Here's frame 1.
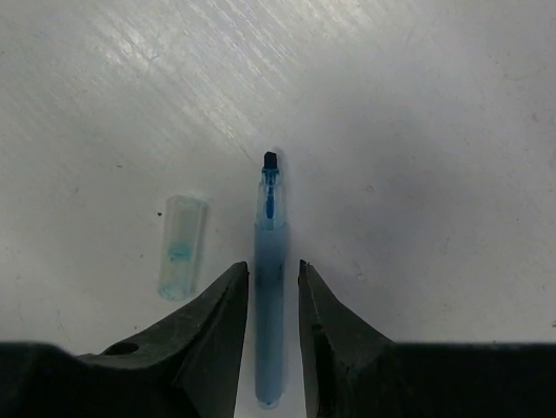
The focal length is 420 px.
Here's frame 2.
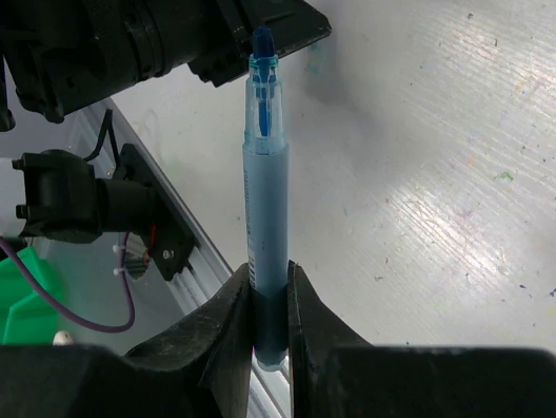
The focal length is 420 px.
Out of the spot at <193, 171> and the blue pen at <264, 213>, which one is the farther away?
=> the spot at <193, 171>
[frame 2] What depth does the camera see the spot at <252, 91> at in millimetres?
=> ~89 millimetres
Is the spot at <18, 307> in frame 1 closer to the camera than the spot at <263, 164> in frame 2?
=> no
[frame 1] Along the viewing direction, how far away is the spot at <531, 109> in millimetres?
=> ~127 millimetres
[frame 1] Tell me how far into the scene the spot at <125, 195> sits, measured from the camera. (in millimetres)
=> ~155 millimetres
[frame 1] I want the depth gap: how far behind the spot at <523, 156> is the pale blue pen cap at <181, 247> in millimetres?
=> ~27 millimetres
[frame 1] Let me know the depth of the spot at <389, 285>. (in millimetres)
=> ~153 millimetres
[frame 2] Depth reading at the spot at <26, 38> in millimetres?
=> ~204 millimetres
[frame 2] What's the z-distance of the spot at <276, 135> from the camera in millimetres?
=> ~94 millimetres
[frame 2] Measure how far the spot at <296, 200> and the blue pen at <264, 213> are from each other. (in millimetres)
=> ~252 millimetres
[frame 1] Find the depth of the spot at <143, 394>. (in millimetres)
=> ~49 millimetres
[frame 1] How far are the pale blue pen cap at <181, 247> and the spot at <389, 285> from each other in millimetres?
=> ~80 millimetres
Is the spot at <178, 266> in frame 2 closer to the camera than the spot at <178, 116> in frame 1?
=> no
